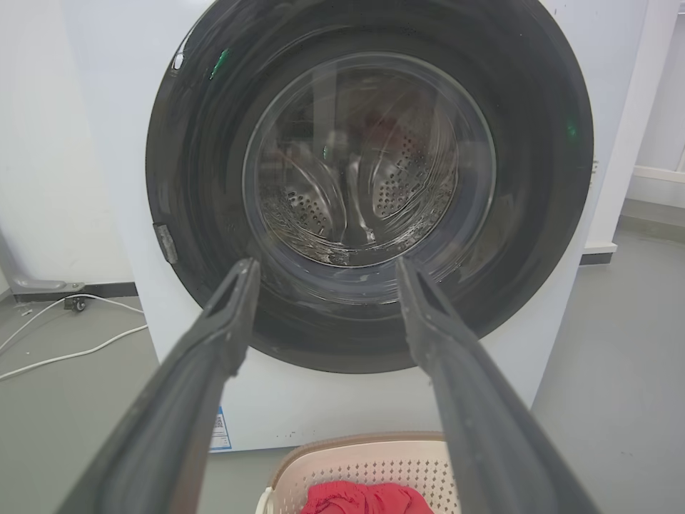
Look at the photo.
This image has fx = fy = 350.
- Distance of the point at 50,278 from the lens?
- Approximately 41.8 inches
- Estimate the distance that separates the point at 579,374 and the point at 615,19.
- Approximately 28.9 inches
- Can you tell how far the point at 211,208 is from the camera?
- Approximately 15.6 inches
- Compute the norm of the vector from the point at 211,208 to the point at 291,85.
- Approximately 6.4 inches
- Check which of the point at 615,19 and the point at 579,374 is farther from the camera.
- The point at 579,374
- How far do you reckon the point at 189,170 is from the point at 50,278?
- Approximately 41.0 inches
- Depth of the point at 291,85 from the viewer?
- Approximately 14.3 inches
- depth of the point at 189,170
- Approximately 14.4 inches
